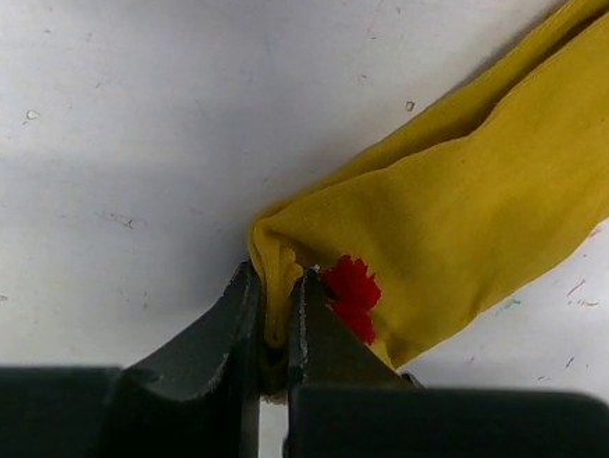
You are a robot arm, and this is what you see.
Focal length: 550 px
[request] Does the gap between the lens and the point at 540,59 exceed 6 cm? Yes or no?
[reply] Yes.
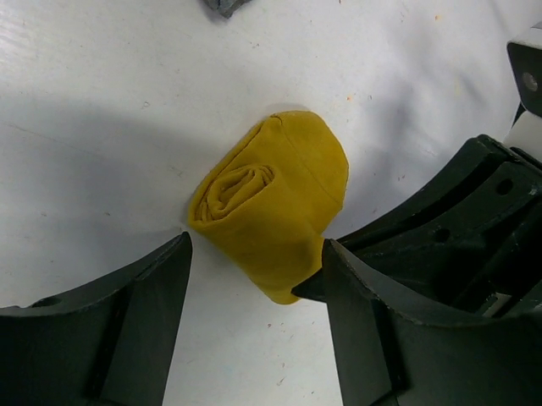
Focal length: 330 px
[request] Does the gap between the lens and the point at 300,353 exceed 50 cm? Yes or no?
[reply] No.
